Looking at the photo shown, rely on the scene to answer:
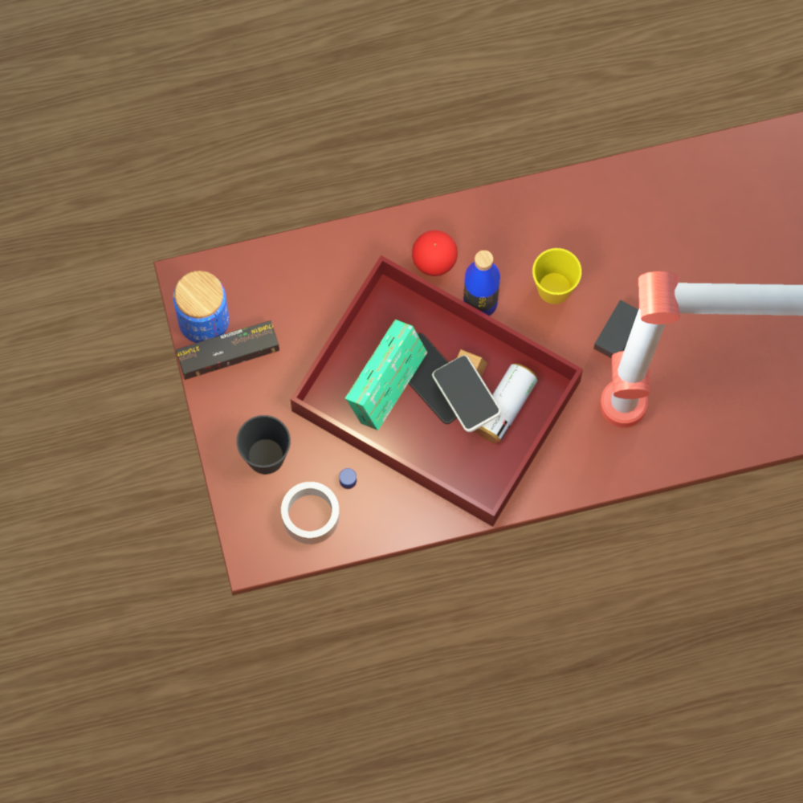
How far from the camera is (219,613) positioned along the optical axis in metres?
6.333

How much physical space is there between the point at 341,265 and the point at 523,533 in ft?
3.311

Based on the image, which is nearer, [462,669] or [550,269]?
[550,269]

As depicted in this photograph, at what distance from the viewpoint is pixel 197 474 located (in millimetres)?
6413

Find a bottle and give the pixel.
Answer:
(482, 283)

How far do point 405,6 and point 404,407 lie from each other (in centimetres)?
146.2

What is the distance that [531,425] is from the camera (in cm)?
549.1

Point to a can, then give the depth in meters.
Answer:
(508, 401), 5.448 meters

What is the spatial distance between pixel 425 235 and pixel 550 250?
21.9cm

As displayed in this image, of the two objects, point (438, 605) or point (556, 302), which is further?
point (438, 605)

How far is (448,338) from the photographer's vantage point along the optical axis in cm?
553.4

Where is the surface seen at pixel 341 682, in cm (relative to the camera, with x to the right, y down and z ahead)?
(-11.8, 55.3, 629.5)

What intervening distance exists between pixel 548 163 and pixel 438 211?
3.403 feet

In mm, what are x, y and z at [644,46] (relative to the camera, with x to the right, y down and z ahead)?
(506, -739, 6673)

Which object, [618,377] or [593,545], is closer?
[618,377]

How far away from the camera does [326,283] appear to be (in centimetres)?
556.5

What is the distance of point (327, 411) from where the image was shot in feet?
18.036

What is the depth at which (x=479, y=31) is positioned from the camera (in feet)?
21.923

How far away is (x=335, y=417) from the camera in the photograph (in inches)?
216.32
